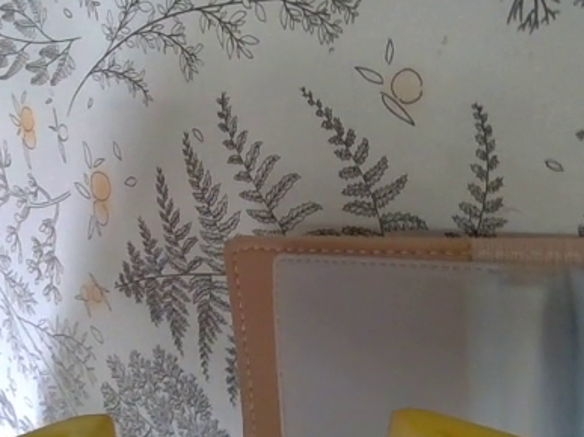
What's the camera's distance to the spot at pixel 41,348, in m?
Around 0.264m.
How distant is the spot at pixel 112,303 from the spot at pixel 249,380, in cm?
Around 7.8cm.
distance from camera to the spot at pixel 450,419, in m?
Around 0.086m.
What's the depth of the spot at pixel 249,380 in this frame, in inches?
Around 6.5in.
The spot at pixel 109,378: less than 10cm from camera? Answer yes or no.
No.
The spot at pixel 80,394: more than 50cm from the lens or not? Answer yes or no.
No.
